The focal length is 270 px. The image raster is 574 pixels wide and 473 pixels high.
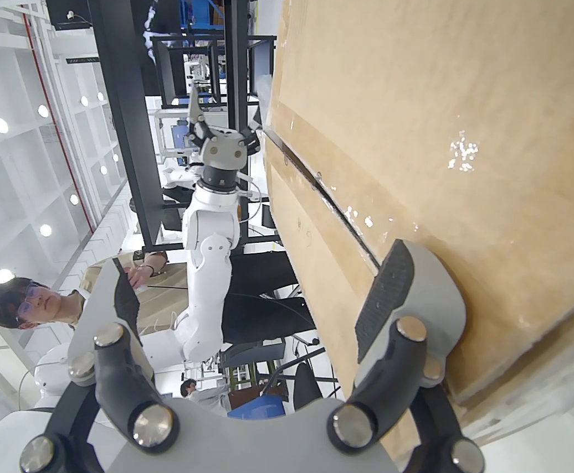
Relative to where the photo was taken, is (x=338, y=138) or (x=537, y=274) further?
(x=338, y=138)

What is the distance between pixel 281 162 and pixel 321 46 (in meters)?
0.112

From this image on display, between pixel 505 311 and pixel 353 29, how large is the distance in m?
0.142

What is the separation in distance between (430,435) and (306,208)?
167mm

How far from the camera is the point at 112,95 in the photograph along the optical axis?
59.3 centimetres

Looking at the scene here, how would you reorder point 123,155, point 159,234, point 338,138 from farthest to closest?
point 159,234, point 123,155, point 338,138

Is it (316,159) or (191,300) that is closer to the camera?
(316,159)

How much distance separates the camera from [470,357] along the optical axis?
86 millimetres

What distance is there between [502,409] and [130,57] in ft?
3.202

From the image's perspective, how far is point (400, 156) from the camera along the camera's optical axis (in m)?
0.110

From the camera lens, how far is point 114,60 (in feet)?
1.927

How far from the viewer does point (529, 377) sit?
7.4 cm

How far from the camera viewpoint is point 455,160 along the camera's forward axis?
0.286ft

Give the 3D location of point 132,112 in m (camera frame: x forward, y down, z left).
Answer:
(0.694, -0.344, 0.432)

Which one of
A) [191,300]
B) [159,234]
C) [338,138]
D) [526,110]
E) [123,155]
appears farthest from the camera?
[159,234]

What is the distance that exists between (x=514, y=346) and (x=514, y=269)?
0.021 meters

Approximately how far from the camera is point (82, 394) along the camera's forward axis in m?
0.068

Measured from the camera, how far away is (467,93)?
81mm

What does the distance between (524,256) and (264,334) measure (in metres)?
0.899

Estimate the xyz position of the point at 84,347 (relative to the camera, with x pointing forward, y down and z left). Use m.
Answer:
(0.074, 0.033, 0.060)

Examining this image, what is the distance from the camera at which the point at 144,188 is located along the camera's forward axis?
0.761 meters

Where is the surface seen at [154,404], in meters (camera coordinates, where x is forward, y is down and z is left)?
(0.060, 0.039, 0.031)

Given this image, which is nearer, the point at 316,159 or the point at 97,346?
the point at 97,346
